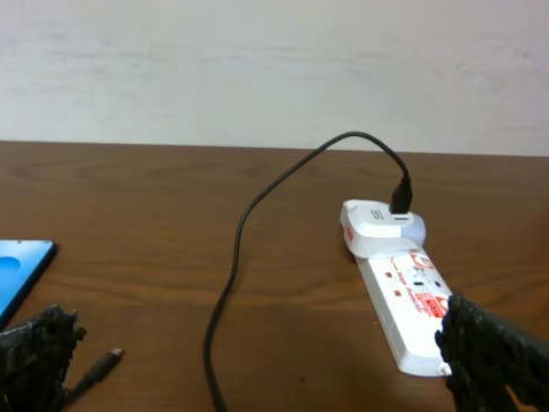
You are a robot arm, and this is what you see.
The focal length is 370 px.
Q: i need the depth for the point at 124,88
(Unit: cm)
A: ~55.5 cm
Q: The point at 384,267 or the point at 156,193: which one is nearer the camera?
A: the point at 384,267
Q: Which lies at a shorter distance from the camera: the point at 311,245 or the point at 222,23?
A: the point at 311,245
